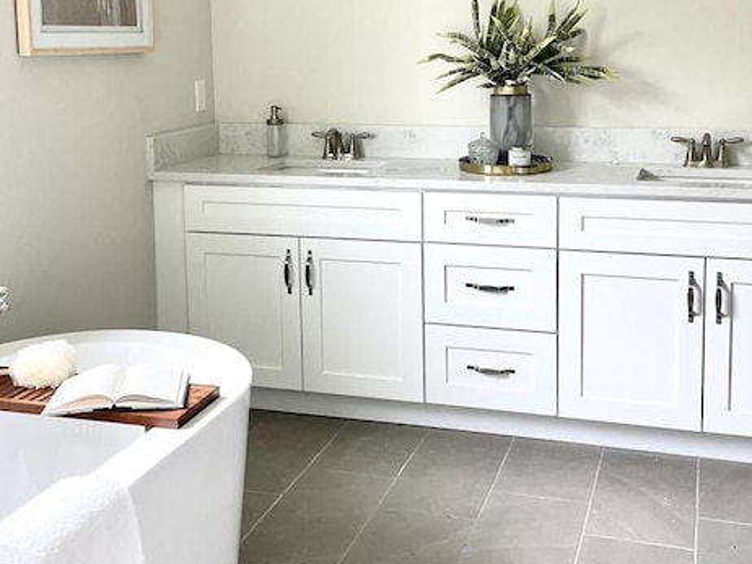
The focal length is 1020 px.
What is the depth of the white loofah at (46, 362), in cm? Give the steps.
Edge pixels: (8, 368), (77, 368)
Actual size ≈ 14.9 cm
Apparent size = 77 - 8 = 69 px
Depth = focal length * actual size / apparent size = 1020 * 14.9 / 69 = 220.3 cm
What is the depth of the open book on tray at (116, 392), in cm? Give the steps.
Edge pixels: (53, 392), (189, 385)
Actual size ≈ 27.3 cm
Apparent size = sqrt((189 - 53)^2 + (392 - 385)^2) = 136 px
Depth = focal length * actual size / apparent size = 1020 * 27.3 / 136 = 204.8 cm
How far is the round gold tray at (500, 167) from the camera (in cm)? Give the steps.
Edge pixels: (458, 167), (552, 165)
Actual size ≈ 29.5 cm
Apparent size = sqrt((552 - 458)^2 + (167 - 165)^2) = 94 px
Depth = focal length * actual size / apparent size = 1020 * 29.5 / 94 = 320.1 cm
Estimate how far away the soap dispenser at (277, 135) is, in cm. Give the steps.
Edge pixels: (274, 104), (277, 158)
Actual size ≈ 19.8 cm
Apparent size = sqrt((277 - 274)^2 + (158 - 104)^2) = 54 px
Depth = focal length * actual size / apparent size = 1020 * 19.8 / 54 = 374.0 cm
